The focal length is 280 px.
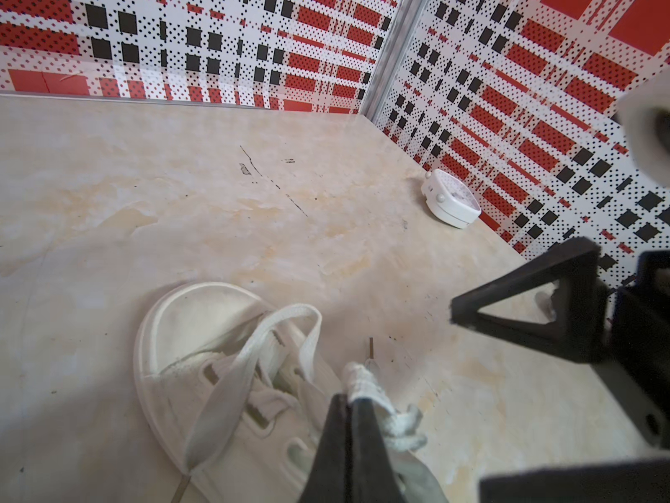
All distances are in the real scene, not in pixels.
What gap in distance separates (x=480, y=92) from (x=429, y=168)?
167 millimetres

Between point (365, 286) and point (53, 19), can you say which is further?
point (53, 19)

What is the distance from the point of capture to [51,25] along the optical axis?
33.5cm

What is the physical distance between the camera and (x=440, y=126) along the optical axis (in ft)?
1.96

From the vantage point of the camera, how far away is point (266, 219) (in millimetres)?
324

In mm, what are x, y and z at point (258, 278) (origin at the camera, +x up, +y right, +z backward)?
(-23, -71, -271)

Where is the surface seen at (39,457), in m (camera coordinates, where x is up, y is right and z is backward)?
(-0.099, -0.152, -0.154)

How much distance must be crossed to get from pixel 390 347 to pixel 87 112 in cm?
41.5

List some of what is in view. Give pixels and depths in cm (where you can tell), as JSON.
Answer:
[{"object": "cream-white lace-up shoe", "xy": [198, 317]}, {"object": "beige worktop", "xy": [117, 195], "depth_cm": 27.6}, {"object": "clock", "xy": [452, 206], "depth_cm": 42.9}]

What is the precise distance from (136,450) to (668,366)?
0.27 m

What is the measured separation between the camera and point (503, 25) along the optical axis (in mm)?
474

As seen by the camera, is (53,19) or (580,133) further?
(580,133)

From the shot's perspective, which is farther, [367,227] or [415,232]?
[415,232]

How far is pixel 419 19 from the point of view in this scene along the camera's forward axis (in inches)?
22.55

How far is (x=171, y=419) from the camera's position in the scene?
0.529 feet

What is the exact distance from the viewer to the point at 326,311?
0.27 meters

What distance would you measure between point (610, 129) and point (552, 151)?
0.08m

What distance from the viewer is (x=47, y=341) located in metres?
0.19
